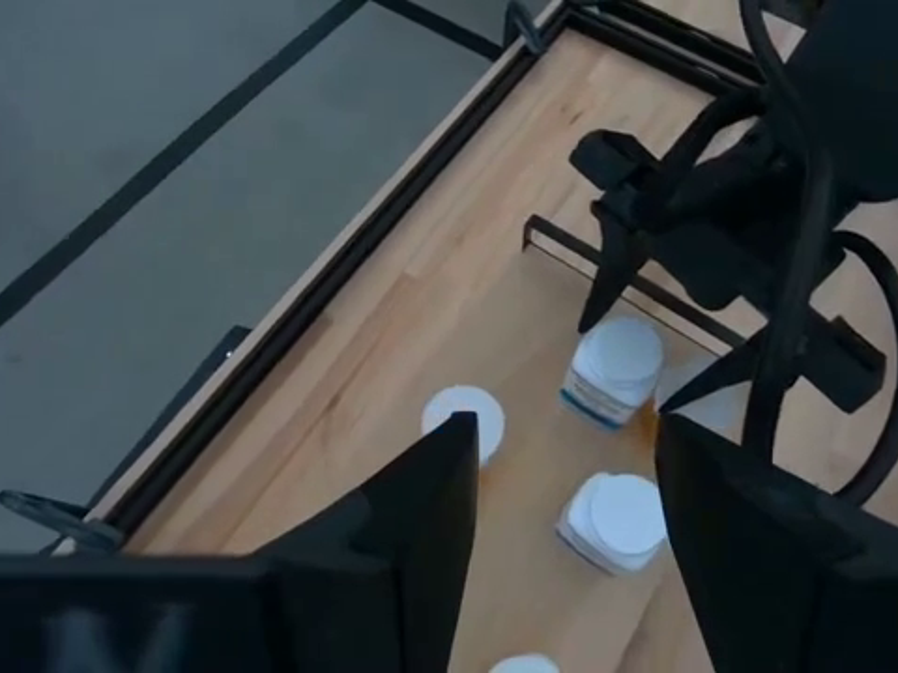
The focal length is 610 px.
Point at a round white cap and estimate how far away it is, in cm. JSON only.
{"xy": [623, 503], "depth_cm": 29.9}
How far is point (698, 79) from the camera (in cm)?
73.9
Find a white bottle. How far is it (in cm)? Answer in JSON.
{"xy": [612, 374], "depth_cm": 32.8}
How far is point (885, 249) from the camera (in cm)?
66.7
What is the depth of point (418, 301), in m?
0.593
